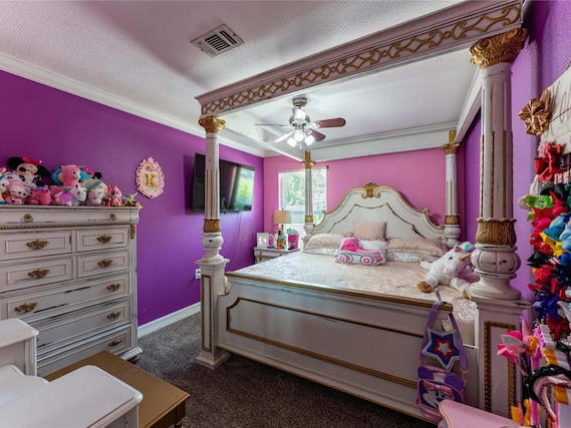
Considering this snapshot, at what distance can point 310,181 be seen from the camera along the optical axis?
417 centimetres

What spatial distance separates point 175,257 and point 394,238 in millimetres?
2945

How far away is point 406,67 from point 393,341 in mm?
2032

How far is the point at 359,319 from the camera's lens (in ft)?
5.37

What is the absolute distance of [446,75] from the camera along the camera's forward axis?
2.15m

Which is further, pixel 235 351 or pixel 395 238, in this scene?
pixel 395 238

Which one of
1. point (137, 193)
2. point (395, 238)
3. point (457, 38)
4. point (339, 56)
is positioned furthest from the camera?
point (395, 238)

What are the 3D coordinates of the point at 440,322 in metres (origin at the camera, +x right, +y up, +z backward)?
(0.86, -0.61, -1.42)

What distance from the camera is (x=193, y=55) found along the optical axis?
1.79 meters

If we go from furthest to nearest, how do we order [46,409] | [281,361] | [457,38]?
[281,361]
[457,38]
[46,409]

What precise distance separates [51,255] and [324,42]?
251cm

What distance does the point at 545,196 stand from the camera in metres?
0.80

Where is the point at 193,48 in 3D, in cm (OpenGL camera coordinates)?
(-65, 117, -171)

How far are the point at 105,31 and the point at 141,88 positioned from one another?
771 mm

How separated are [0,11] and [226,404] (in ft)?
9.17

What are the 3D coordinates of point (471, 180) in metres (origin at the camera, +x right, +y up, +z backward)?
(2.25, 0.40, -3.10)

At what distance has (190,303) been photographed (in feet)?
10.7

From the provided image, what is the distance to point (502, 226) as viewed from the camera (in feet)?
3.88

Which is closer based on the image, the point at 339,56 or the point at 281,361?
the point at 339,56

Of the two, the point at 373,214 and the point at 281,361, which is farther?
the point at 373,214

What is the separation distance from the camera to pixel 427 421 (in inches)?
60.2

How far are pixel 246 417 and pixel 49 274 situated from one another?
1.74 meters

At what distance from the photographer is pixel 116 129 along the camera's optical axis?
2.49 meters
